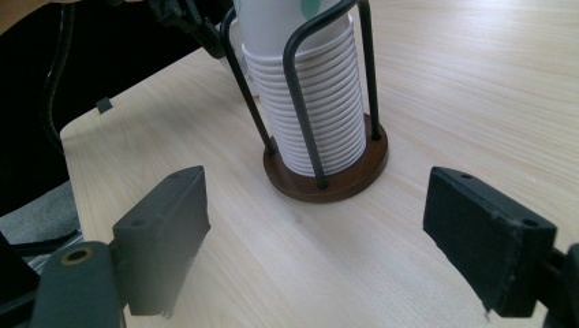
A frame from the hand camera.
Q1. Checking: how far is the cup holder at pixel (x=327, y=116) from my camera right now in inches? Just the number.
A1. 7.6

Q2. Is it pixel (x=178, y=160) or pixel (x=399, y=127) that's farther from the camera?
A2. pixel (x=178, y=160)

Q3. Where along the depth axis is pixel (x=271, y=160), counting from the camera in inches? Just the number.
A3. 10.1

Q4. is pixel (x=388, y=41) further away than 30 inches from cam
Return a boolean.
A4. false

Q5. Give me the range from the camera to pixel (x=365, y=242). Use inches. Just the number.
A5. 7.8

